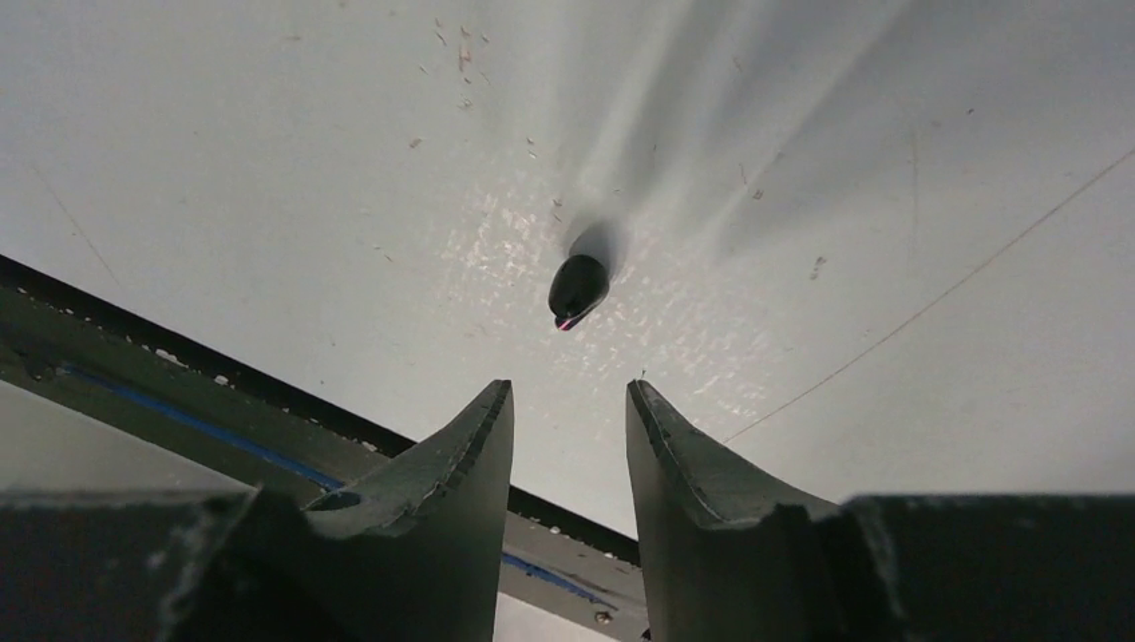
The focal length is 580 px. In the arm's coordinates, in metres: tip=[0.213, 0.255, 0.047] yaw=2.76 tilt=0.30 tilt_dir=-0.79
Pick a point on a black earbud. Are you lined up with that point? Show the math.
Black earbud: pixel (577, 288)
Spot straight below the gripper: (602, 302)
Error right in the image ~ -0.006 m
Error up in the image ~ 0.014 m
Image right, in the arm's axes = (cos(yaw), sin(yaw)) = (cos(2.76), sin(2.76)) = (-0.928, 0.372)
Image up, in the arm's axes = (-sin(yaw), cos(yaw)) = (-0.372, -0.928)
Move = error right * image right + error up * image up = -0.006 * (-0.928, 0.372) + 0.014 * (-0.372, -0.928) = (0.000, -0.015) m
New position = tip + move = (0.213, 0.255) + (0.000, -0.015) = (0.213, 0.240) m
Distance to move = sqrt(0.000**2 + (-0.015)**2) = 0.015 m
Lined up (within 0.02 m)? 0.015 < 0.02, so yes
